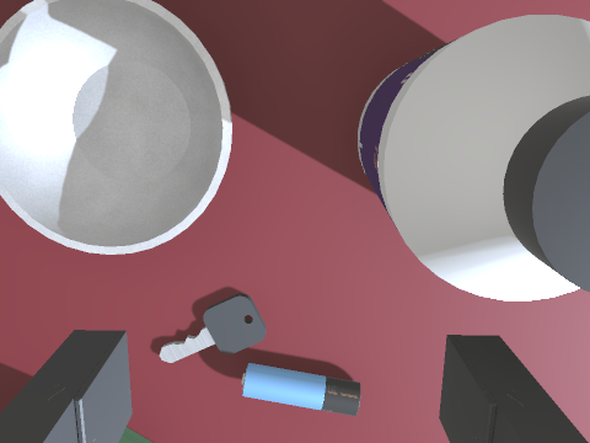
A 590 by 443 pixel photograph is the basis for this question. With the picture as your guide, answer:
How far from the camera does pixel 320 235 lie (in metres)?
0.226

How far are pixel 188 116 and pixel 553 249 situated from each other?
0.164 meters

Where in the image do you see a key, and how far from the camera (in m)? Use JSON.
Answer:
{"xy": [221, 330], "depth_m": 0.234}

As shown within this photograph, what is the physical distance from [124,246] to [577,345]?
0.628 ft

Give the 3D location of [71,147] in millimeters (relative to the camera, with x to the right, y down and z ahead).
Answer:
(-91, -30, 218)

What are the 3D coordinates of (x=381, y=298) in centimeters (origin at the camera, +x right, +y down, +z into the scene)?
(3.7, 3.3, 23.1)

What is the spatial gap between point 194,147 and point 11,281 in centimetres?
10.6

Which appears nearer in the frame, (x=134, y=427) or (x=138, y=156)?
(x=138, y=156)

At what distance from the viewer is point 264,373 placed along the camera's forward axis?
230 millimetres

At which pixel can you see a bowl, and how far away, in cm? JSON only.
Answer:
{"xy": [102, 122], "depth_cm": 21.7}

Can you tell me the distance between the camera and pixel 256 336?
0.234 m

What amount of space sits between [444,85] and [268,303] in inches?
5.75

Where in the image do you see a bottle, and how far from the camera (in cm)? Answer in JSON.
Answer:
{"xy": [559, 176], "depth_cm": 7.7}

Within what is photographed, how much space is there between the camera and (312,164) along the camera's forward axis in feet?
0.722

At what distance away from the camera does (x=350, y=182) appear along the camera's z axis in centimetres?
22.1

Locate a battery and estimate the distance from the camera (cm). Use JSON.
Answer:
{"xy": [301, 389], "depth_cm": 22.7}

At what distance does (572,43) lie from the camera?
0.103 m

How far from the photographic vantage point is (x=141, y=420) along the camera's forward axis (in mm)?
250

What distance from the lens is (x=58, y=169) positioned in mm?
214
